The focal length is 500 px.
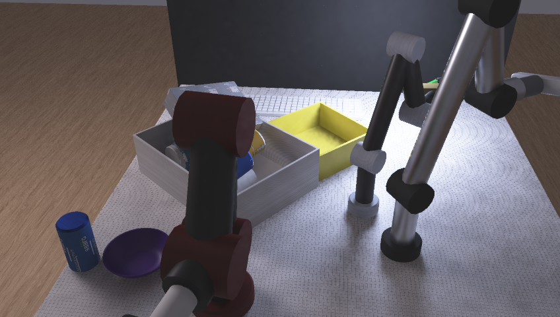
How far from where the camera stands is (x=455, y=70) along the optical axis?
0.907m

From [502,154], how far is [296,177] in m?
0.644

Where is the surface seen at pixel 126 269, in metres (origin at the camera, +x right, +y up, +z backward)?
(-0.334, -0.240, -1.089)

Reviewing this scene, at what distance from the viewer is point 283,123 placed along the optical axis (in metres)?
1.498

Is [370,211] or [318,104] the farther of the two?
[318,104]

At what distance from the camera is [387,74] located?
111.1 cm

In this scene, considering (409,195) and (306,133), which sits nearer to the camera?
(409,195)

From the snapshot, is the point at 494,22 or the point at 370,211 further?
the point at 370,211

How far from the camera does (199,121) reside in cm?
80.5

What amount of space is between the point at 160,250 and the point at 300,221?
33.4 cm

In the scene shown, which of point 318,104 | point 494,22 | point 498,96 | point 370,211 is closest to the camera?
point 494,22

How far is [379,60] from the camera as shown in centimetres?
173.6

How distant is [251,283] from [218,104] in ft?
1.300

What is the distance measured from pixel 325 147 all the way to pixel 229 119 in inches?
28.69

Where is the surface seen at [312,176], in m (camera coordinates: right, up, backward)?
(0.083, -0.045, -1.294)

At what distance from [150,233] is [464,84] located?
0.742m

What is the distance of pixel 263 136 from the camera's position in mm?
1416

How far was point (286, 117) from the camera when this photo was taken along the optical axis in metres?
1.493

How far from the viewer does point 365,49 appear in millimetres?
1721

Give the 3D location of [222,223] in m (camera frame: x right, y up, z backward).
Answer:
(-0.091, -0.103, -0.792)

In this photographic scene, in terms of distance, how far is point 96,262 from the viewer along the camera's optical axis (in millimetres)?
1097

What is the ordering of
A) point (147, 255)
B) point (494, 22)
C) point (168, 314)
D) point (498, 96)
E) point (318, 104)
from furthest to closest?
point (318, 104) → point (147, 255) → point (498, 96) → point (494, 22) → point (168, 314)

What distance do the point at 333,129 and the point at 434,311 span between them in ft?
2.300
